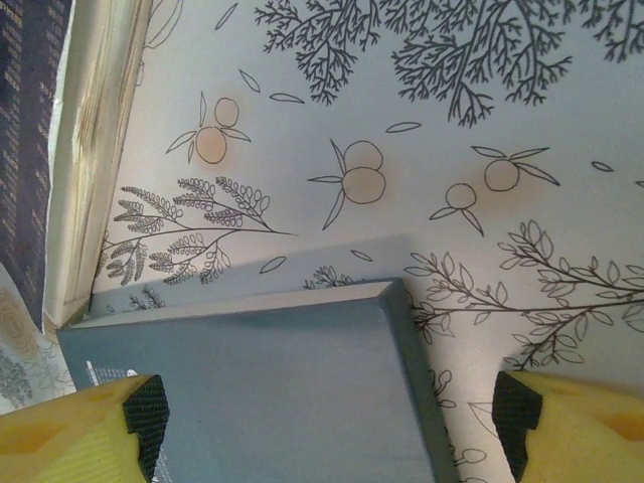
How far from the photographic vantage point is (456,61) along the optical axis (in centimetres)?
7.8

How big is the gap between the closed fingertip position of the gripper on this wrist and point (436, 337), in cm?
2.9

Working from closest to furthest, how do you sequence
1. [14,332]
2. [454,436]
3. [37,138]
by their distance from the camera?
[454,436] < [37,138] < [14,332]

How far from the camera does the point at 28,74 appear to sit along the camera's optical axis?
4.80 inches

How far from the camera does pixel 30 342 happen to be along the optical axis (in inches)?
8.01

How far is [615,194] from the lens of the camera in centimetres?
7.2

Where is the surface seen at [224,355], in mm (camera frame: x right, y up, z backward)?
(-28, -33, -111)

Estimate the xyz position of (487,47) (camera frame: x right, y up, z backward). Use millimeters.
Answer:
(31, 37, -75)

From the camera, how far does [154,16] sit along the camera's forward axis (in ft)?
0.360

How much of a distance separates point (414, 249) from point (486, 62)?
0.137ft

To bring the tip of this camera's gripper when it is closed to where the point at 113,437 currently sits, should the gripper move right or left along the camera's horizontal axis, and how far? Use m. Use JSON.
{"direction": "left", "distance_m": 0.040}

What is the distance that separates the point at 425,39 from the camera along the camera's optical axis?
3.14 inches

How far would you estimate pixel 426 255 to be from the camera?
92 millimetres

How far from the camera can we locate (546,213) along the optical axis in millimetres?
78

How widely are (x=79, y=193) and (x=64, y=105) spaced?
0.030m

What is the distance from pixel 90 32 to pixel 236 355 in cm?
9.6

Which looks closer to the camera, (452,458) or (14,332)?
(452,458)

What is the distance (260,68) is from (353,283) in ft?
0.196

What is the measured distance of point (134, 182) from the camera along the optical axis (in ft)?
0.434

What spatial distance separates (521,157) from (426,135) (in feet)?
0.065

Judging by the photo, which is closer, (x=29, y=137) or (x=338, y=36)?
(x=338, y=36)

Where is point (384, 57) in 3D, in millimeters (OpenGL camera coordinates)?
(13, 40, -84)

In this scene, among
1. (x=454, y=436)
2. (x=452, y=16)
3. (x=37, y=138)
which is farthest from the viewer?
(x=37, y=138)

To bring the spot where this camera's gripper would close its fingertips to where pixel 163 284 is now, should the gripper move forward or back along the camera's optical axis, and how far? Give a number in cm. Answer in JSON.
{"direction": "forward", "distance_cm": 4.6}

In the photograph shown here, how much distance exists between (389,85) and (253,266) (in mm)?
64

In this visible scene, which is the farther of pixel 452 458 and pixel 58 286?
pixel 58 286

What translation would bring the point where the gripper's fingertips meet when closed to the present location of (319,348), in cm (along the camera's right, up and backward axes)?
(-0.3, 0.9, -0.3)
